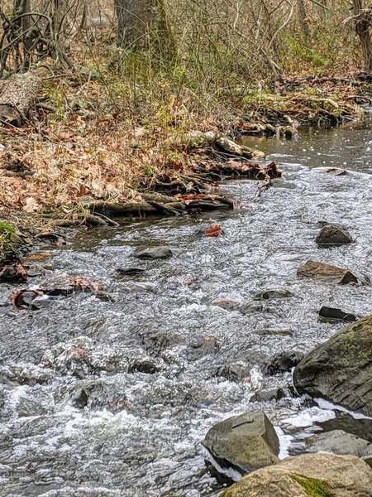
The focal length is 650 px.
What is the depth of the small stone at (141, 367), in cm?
418.4
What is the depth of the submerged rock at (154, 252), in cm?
619.5
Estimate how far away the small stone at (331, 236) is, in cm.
643.0
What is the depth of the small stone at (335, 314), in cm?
472.7
